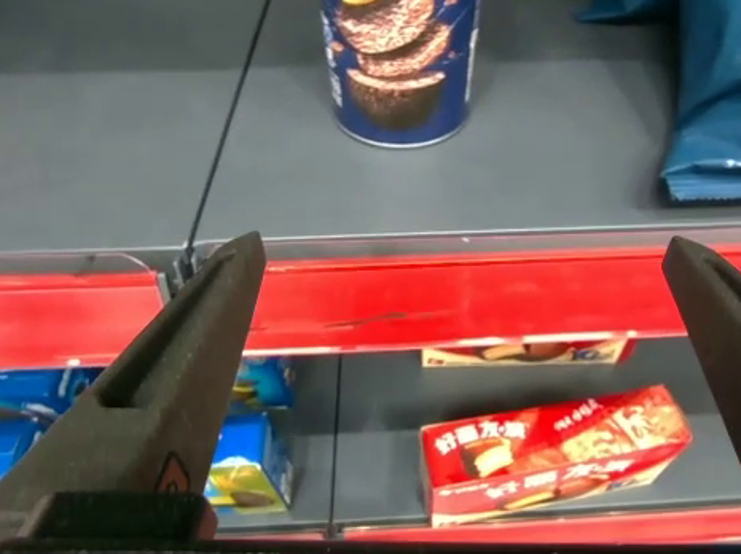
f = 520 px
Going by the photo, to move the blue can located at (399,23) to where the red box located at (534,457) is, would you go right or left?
Right
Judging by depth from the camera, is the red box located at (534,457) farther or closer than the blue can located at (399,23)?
Farther
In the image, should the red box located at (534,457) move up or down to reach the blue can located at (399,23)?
Up
